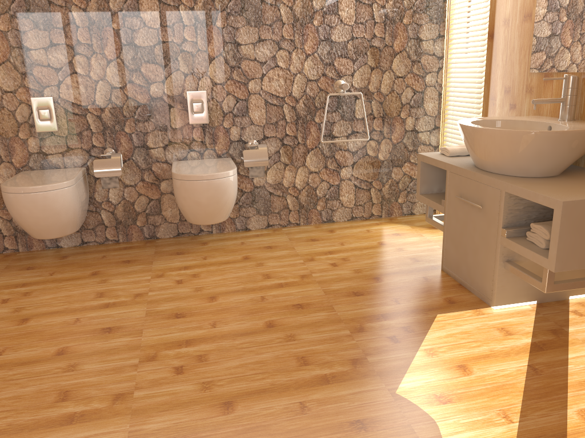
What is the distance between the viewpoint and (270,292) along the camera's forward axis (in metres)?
2.47

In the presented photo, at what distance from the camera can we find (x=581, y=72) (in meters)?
2.26

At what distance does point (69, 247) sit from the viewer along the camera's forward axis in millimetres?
3191

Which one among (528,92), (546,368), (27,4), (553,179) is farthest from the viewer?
(27,4)

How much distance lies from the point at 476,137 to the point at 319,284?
101cm

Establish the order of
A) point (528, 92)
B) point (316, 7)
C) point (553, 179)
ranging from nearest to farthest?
point (553, 179), point (528, 92), point (316, 7)

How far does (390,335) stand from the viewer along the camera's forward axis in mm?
2037

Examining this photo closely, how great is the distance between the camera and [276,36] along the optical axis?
3108mm

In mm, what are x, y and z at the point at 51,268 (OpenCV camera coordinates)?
(-1366, 280, 2875)

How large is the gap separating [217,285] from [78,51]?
5.21 feet

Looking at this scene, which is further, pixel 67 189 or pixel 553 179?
pixel 67 189

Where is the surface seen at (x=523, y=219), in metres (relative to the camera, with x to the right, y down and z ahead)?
(0.97, 0.00, 2.12)

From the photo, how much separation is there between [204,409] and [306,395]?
334 mm

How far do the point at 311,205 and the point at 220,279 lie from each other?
1.03m

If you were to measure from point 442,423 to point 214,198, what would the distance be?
1.73 metres

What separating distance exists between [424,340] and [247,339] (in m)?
0.70

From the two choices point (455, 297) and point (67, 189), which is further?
point (67, 189)

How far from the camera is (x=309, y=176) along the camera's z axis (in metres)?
3.39

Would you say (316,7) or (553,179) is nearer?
(553,179)

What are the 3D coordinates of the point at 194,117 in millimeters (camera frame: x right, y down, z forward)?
(-604, -626, 3125)

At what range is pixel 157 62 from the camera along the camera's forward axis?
118 inches

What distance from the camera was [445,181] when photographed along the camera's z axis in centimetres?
286

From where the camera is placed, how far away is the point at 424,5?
3246mm
